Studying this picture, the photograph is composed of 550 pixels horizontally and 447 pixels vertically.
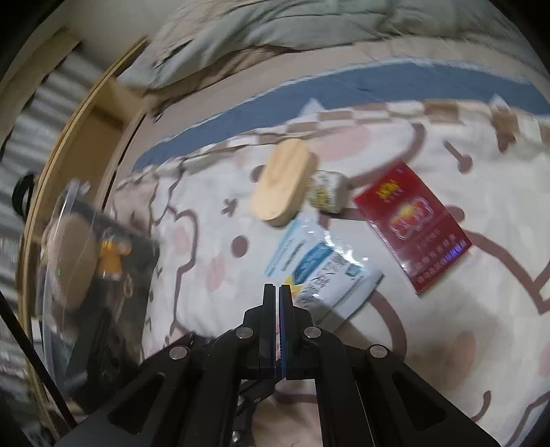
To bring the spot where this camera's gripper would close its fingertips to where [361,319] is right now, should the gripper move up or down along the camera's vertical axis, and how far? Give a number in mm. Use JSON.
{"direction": "down", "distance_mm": 28}

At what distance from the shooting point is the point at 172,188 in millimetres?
337

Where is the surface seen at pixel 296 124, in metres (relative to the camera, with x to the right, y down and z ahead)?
(0.022, -0.125, 0.213)

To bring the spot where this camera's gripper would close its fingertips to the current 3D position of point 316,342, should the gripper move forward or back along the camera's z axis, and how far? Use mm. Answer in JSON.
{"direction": "back", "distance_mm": 58}

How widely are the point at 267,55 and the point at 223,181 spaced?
35.8 cm

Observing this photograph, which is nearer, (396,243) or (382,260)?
(396,243)

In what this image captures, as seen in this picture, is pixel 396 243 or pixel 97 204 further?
pixel 97 204

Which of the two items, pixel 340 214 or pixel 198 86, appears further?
pixel 198 86

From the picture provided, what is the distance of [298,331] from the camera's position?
0.081 metres

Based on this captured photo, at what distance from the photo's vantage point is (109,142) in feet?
2.392

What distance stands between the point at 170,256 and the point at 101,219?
13.1cm

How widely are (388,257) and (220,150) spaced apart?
0.757 ft

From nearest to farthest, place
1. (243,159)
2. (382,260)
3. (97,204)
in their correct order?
(382,260)
(243,159)
(97,204)

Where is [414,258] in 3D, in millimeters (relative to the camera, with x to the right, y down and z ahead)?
(93, 15, 121)

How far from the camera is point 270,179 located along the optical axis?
0.203 meters

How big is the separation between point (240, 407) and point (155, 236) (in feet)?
1.103

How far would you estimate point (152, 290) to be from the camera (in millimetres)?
305

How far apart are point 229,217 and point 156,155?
0.337m

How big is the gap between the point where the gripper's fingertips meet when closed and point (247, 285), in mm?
85

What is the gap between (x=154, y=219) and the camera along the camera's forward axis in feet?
1.190

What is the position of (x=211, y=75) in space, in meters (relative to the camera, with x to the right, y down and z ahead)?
(-0.178, -0.438, 0.435)

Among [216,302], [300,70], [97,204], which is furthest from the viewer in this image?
[97,204]

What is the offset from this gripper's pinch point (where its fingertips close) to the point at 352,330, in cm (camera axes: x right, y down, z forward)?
(5.8, 3.7, 1.7)

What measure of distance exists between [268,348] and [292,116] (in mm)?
250

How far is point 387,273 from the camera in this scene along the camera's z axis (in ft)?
0.480

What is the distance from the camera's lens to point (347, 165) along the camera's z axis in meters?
0.181

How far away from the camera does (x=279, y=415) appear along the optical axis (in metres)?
0.145
